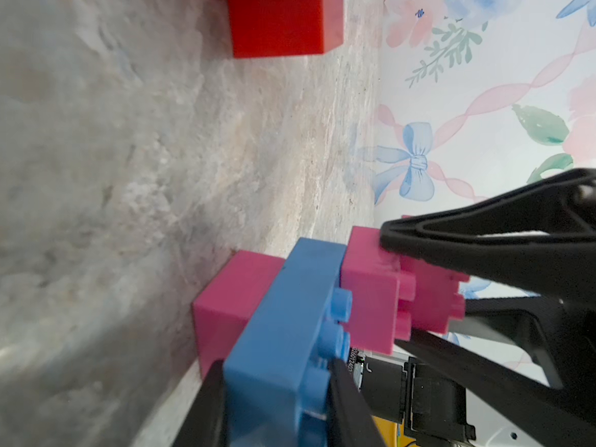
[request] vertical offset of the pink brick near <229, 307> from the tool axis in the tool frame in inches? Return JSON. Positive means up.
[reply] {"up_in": 0.5}
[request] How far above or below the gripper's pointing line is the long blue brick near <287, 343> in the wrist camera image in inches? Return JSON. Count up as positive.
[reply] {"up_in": 0.6}
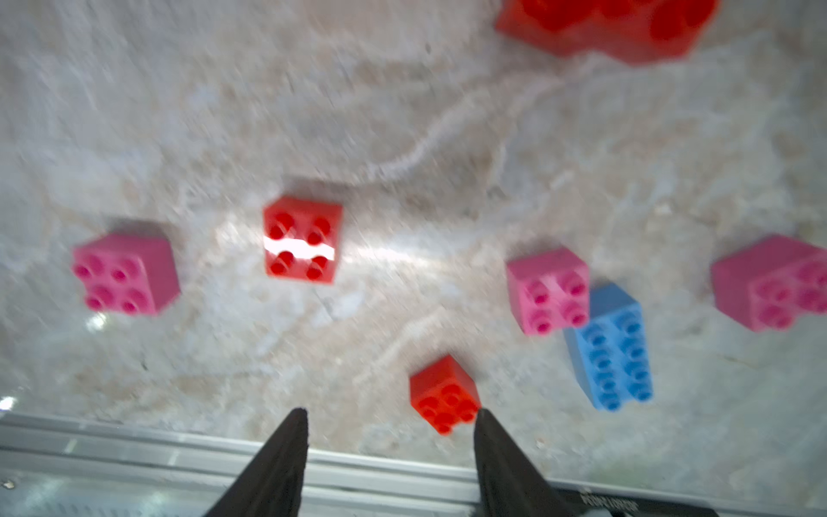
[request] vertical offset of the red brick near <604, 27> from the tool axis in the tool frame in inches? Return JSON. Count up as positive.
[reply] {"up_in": 4.2}
